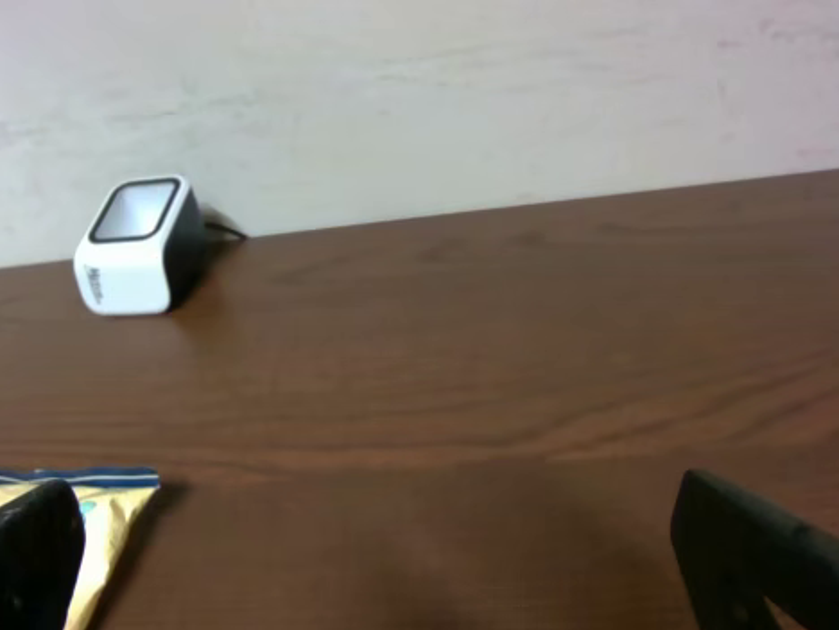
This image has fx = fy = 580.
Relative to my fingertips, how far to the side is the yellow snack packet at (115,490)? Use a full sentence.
The off-center distance of the yellow snack packet at (115,490) from the gripper centerline is 5.2 inches to the left.
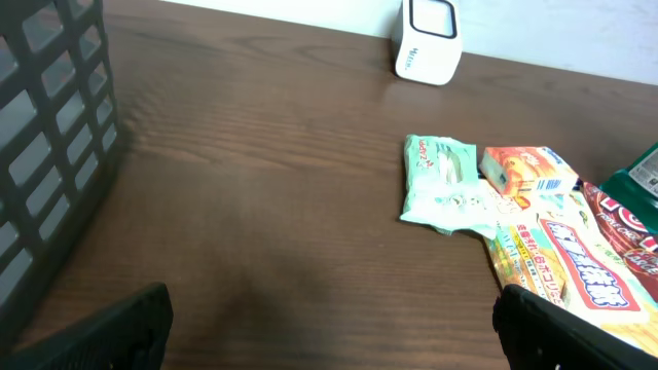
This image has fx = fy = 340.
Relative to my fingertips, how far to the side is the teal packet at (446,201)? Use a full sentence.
The off-center distance of the teal packet at (446,201) from the gripper centerline is 4.0 inches to the right.
